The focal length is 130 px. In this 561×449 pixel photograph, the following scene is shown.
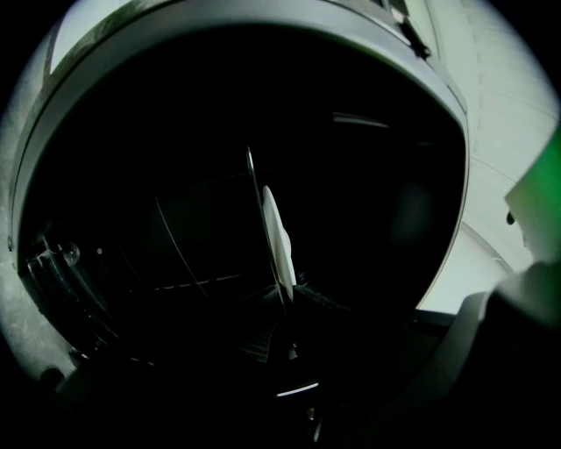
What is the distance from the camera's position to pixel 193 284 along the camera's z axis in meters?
0.331
